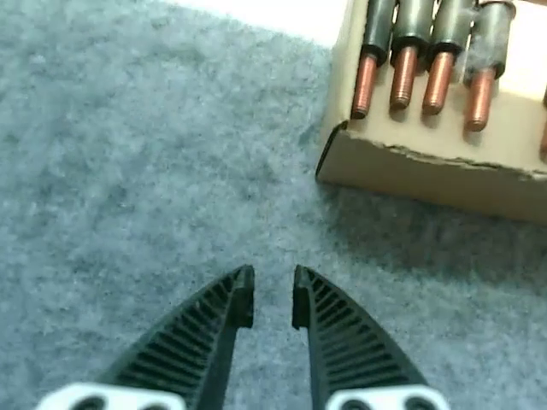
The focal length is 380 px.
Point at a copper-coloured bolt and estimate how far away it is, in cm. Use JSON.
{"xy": [407, 59], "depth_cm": 18.2}
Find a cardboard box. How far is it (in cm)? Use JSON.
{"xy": [414, 157], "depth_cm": 12.9}
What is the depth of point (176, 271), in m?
0.157
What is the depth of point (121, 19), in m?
0.190
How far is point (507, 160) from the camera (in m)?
0.184
